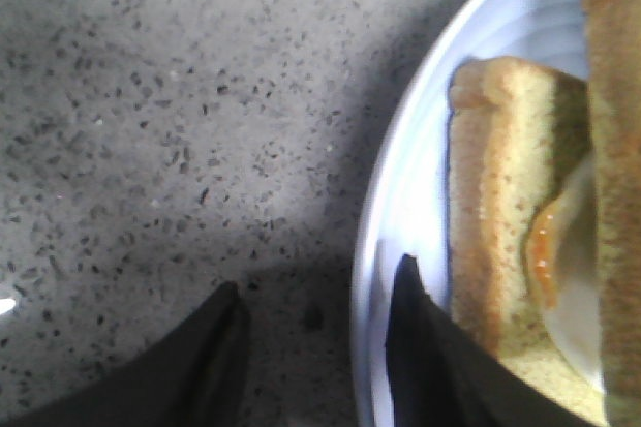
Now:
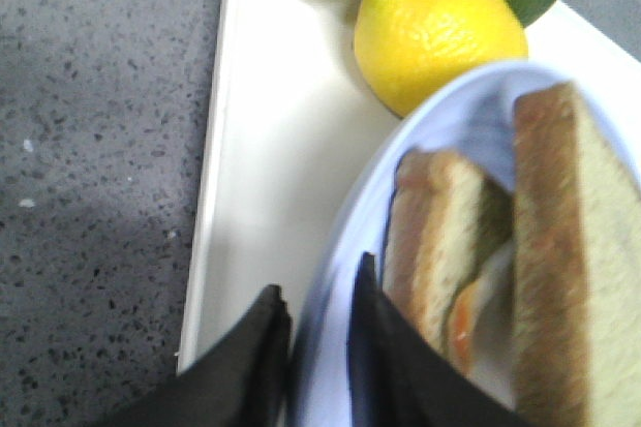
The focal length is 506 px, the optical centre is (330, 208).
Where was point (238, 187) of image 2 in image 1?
out of view
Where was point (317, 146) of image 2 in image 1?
out of view
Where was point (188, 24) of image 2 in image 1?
out of view
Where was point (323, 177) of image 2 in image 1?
out of view
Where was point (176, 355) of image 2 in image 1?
out of view
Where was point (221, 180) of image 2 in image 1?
out of view
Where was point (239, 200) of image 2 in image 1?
out of view
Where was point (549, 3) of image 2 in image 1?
out of view
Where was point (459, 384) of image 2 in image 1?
on the gripper
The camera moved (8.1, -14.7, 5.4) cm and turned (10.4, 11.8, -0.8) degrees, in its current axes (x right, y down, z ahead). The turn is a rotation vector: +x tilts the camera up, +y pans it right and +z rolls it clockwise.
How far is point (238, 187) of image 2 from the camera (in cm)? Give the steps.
Same point in image 1: out of view, so can't triangulate
Estimated depth ≈ 17.6 cm
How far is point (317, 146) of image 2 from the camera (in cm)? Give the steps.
Same point in image 1: out of view, so can't triangulate
Estimated depth ≈ 20.4 cm
